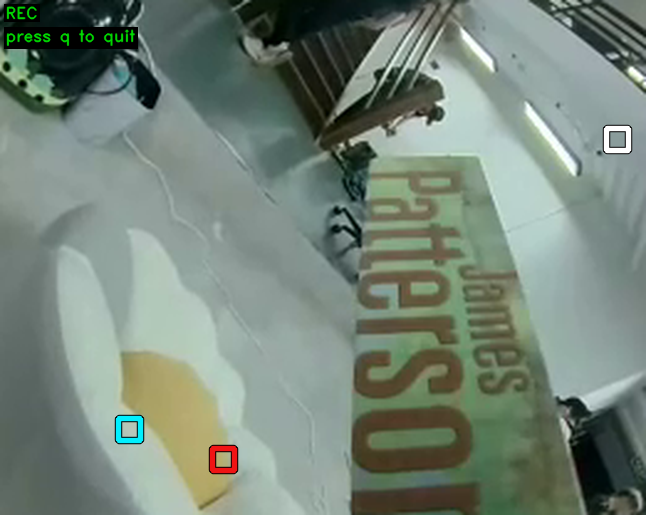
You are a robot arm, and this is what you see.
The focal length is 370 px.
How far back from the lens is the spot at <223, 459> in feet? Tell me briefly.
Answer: The camera is 2.9 feet from the spot at <223, 459>.
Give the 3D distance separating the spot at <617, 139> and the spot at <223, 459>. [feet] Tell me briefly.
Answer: Around 12.6 feet, point to point.
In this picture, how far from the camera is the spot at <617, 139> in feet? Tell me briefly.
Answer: The depth is 9.2 feet.
